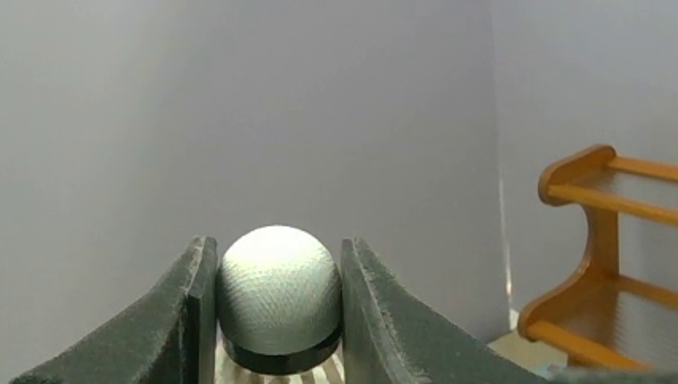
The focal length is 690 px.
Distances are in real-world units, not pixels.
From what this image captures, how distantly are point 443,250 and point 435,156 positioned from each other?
130 mm

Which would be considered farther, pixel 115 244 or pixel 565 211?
pixel 565 211

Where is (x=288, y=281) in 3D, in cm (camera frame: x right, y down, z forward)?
(-1.0, 1.7, 13.2)

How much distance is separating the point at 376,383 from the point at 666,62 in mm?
695

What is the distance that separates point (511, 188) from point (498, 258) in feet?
0.358

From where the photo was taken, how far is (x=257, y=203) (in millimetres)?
770

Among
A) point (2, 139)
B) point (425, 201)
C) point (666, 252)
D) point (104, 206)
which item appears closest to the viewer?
point (2, 139)

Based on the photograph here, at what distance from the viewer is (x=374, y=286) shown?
112 mm

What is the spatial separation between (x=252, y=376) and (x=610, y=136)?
2.339ft

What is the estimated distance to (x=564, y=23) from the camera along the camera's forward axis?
78.1 cm

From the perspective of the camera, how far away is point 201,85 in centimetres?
70.6

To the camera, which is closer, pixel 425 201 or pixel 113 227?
pixel 113 227

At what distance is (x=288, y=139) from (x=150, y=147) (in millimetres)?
158

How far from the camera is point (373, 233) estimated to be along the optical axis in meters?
0.864

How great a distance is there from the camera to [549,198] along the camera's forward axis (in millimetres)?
676

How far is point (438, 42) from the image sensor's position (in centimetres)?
85.1

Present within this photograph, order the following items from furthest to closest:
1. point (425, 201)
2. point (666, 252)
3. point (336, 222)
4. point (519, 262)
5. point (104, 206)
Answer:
point (519, 262) > point (425, 201) > point (336, 222) > point (666, 252) > point (104, 206)

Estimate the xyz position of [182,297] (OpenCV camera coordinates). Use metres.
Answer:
(-0.024, 0.016, 0.105)

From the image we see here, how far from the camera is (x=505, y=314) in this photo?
1020 mm

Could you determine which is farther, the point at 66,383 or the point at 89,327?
the point at 89,327

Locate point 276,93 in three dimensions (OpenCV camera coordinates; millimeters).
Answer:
(-70, -108, 753)

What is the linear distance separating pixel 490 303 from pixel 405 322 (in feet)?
3.068

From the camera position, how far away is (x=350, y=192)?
2.732ft
